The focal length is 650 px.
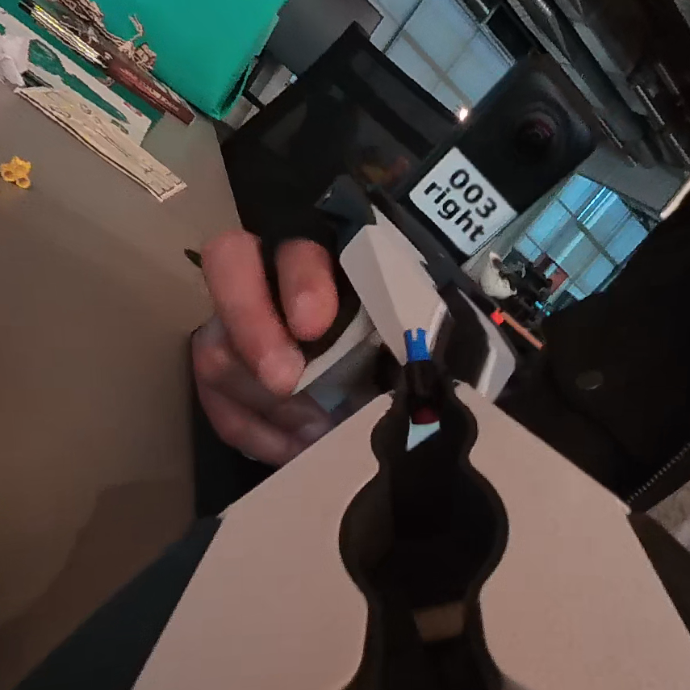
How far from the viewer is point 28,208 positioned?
17.15 inches

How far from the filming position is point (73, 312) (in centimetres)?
36.0

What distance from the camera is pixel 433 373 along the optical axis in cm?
14.1

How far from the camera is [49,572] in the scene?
0.672 ft

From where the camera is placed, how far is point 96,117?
28.33 inches

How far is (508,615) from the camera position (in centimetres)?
7.2

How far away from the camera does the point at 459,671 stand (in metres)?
0.283

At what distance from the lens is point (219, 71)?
1.340 metres

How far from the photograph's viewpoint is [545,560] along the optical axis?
8.0 centimetres
